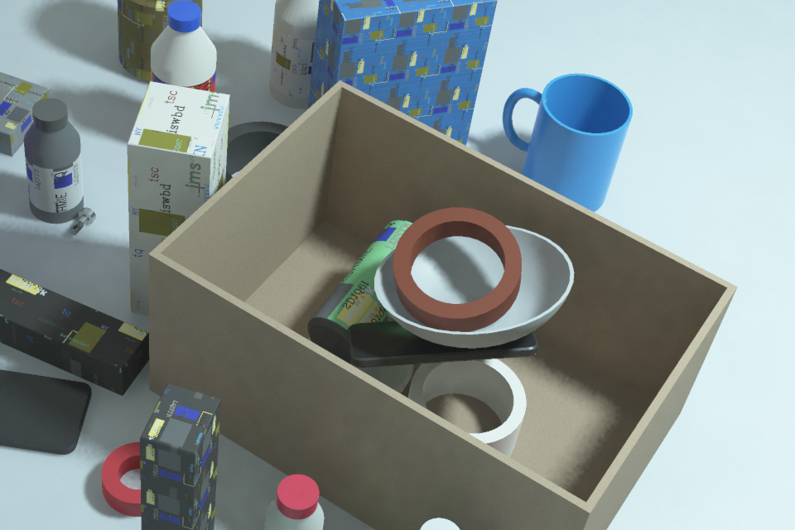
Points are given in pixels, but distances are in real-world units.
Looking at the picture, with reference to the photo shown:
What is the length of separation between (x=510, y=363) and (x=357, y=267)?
16.9cm

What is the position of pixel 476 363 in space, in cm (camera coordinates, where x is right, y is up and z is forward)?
(6.7, -8.3, 121.4)

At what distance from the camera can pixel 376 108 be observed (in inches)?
48.61

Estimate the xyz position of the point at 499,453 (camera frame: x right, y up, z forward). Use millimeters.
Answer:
(71, -131, 1005)

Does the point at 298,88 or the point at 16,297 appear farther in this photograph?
the point at 298,88

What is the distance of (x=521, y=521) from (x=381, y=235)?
1.034 feet

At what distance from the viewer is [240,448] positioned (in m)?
1.185

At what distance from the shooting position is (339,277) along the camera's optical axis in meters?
1.319

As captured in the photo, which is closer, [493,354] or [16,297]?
[493,354]

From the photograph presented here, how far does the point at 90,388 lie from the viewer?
1198mm

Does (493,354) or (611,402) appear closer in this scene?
(493,354)

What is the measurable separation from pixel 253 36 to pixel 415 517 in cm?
63.7

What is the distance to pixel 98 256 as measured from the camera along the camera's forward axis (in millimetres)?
1305

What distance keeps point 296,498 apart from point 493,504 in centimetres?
14.2

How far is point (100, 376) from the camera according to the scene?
3.929ft

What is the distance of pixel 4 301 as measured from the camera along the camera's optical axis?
1210 mm

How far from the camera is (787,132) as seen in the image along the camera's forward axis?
1540 millimetres

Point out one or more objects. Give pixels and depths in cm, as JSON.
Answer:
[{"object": "bottle", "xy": [53, 164], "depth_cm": 126.9}]
